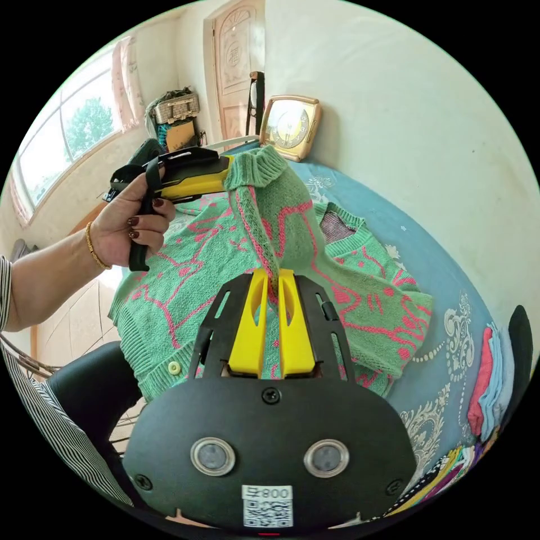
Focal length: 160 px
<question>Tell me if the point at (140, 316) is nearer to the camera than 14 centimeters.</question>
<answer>No.</answer>
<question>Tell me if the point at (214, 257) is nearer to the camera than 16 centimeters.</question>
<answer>No.</answer>
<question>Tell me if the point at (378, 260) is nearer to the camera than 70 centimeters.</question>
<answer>Yes.</answer>
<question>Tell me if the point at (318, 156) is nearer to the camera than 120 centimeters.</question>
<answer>Yes.</answer>
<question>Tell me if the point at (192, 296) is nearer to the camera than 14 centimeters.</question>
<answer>No.</answer>
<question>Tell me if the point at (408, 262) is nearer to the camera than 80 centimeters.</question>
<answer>Yes.</answer>
